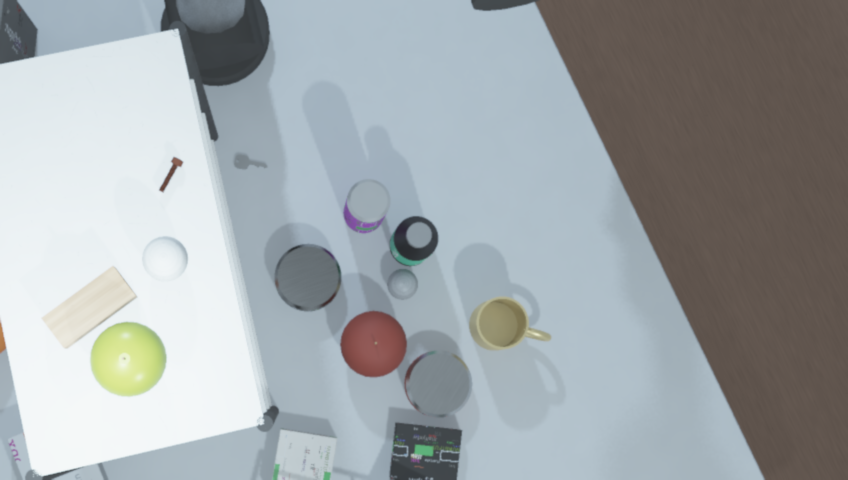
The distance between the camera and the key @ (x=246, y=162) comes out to 1.83 meters.
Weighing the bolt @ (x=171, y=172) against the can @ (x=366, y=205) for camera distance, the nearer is the bolt.
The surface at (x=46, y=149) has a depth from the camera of 1.26 meters.
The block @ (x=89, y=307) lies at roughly 1.22 meters from the camera.
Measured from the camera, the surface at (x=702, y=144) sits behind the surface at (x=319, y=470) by 1.01 meters.
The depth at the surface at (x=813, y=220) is 2.79 meters.
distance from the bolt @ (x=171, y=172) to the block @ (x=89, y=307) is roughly 0.14 meters
